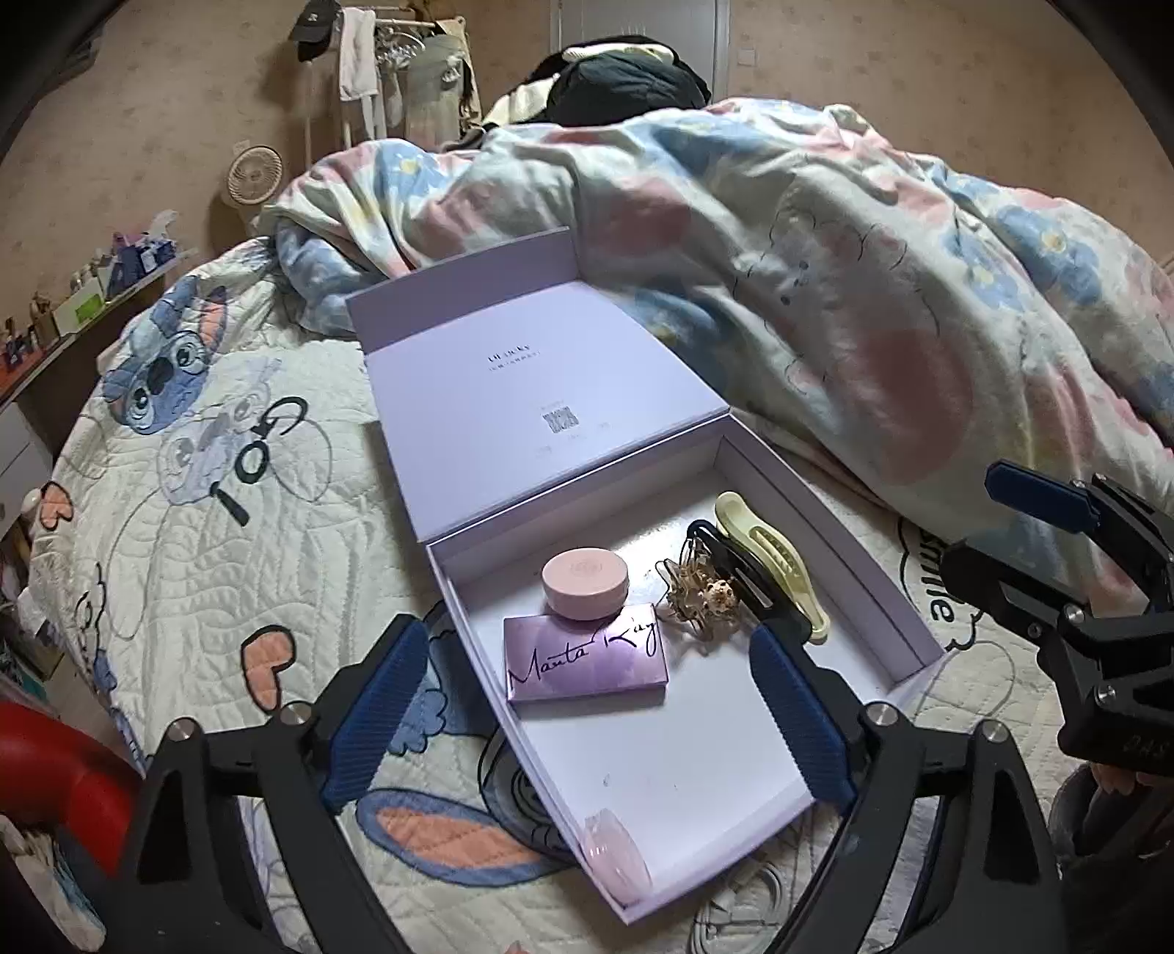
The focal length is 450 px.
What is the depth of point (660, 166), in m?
0.345
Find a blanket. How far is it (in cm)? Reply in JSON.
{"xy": [910, 323], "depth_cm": 25.3}
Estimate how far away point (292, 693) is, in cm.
23.0
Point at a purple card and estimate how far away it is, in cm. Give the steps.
Location: (556, 657)
Edge pixels: (505, 661), (662, 644)
Size in pixels = sqrt((662 - 505)**2 + (661 - 644)**2) = 158 px
Real size ~ 8.9 cm
Distance from the camera = focal length * real size / size in pixels = 450 * 8.9 / 158 = 25.3 cm
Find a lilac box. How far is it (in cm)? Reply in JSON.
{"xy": [544, 428], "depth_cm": 28.9}
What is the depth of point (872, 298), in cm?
26.7
